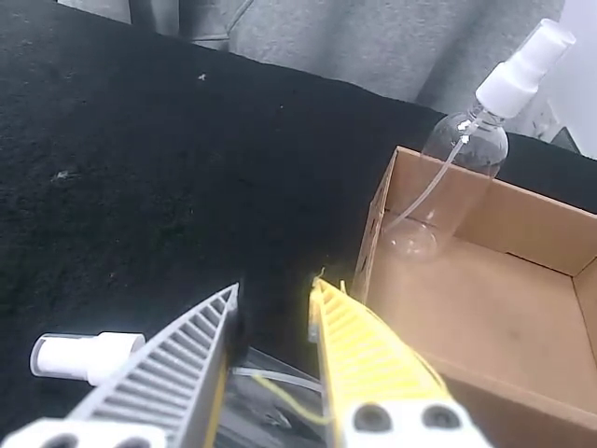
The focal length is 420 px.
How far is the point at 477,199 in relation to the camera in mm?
257

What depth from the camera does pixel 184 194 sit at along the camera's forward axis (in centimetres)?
30.4

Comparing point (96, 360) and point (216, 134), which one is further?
point (216, 134)

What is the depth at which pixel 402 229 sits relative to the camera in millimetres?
287

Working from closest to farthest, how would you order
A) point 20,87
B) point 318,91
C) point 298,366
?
point 298,366 → point 20,87 → point 318,91

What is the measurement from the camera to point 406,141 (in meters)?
0.406

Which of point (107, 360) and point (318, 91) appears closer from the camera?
point (107, 360)

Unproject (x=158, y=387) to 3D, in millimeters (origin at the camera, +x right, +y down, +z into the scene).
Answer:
(-27, 35, 87)

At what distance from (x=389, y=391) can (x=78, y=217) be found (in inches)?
9.62

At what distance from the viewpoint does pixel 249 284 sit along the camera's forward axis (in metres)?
0.259

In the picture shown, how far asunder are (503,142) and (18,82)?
14.87 inches

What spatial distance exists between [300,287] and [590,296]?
0.194 metres

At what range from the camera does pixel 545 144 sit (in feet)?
1.436

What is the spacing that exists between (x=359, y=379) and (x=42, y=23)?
1.617 ft

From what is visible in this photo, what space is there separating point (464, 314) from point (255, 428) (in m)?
0.146

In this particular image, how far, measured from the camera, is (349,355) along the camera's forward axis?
0.102 m

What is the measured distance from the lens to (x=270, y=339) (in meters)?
0.236

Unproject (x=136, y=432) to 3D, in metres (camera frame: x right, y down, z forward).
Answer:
(-0.025, 0.035, 0.070)

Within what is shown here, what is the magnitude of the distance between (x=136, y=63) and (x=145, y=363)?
38.9 centimetres

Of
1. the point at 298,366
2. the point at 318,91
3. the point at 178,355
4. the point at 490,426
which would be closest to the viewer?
the point at 178,355

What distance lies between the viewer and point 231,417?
198 mm

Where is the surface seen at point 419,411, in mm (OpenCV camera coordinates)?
(24, 36, 79)
